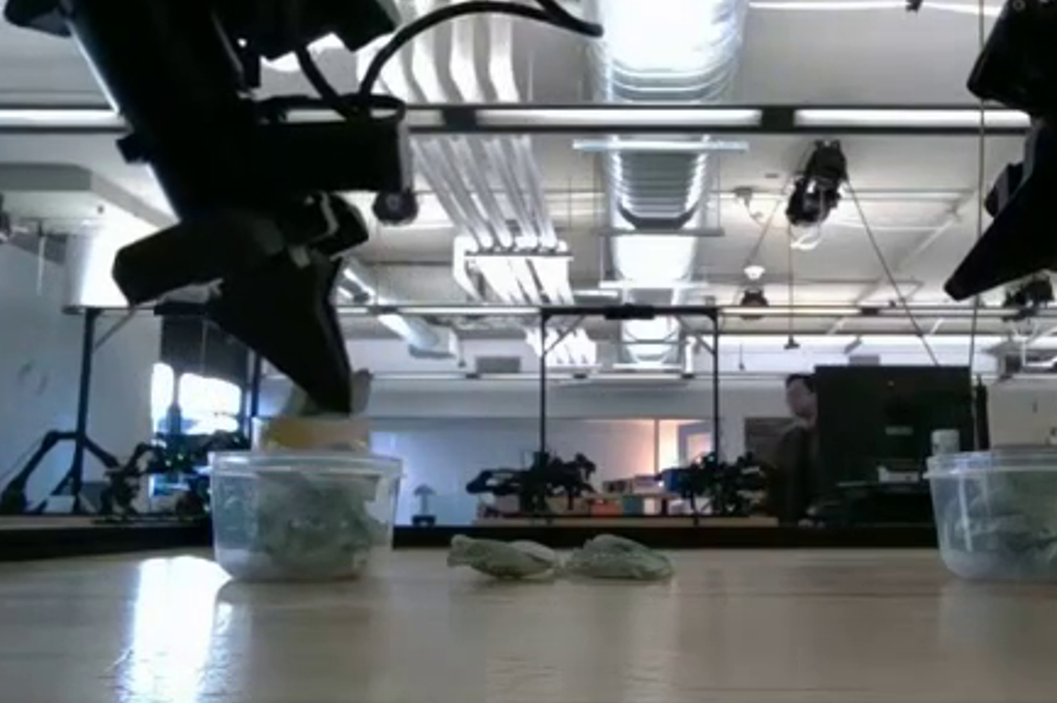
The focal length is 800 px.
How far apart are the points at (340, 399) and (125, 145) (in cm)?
14.1
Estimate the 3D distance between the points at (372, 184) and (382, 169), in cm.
0.8
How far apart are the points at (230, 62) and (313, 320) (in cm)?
11.8
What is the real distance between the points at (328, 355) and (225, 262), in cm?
9.6
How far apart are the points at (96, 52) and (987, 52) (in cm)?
39.6
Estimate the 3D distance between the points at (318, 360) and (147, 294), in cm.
9.8
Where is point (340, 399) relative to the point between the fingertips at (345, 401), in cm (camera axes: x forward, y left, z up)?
-0.5, 0.1, 0.1
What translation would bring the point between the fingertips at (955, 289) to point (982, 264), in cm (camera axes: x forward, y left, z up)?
-1.6, -0.6, 0.9
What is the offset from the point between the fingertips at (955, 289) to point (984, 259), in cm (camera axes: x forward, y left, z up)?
-1.7, -0.7, 1.1
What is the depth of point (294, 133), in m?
0.35
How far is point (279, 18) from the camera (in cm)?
33.7
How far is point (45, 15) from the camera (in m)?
0.34
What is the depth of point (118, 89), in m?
0.34
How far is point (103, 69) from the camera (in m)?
0.34
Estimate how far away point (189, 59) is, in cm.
33.9
